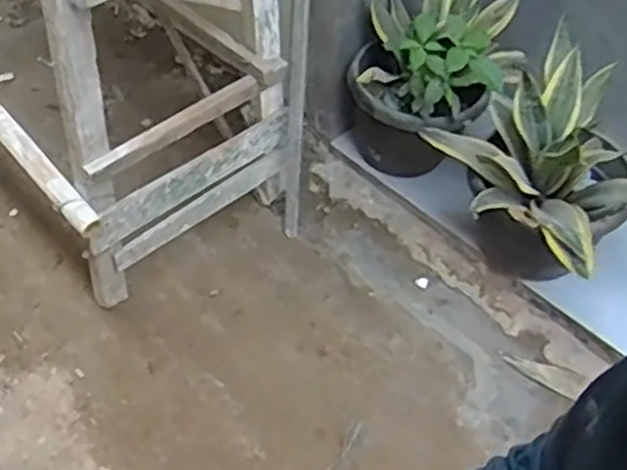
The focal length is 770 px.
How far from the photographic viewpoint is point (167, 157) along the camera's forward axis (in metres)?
2.016

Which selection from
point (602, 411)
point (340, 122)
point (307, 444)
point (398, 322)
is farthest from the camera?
point (340, 122)

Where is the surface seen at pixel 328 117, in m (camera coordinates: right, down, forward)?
(0.035, -0.304, 1.997)

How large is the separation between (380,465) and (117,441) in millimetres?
538

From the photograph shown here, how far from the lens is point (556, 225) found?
4.918ft

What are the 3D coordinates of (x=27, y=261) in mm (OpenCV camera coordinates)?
(-718, 69, 1859)

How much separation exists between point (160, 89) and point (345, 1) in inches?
28.48

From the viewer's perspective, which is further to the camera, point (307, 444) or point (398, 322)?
point (398, 322)

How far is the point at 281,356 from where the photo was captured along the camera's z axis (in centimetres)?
174.8

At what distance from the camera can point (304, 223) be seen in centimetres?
191.1

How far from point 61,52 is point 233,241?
0.765m

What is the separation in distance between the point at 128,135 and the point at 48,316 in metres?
0.686

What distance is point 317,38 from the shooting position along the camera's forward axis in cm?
183.0

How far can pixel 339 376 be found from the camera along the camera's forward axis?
1706 millimetres

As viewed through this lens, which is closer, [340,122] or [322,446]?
[322,446]

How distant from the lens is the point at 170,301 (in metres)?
1.782

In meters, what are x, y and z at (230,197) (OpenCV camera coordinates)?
(-0.196, -0.089, 1.798)

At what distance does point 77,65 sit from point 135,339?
705 mm

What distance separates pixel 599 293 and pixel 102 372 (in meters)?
1.131

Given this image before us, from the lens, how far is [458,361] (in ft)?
5.594

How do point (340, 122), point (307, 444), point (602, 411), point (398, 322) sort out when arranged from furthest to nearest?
point (340, 122) → point (398, 322) → point (307, 444) → point (602, 411)

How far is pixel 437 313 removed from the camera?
1.772 meters
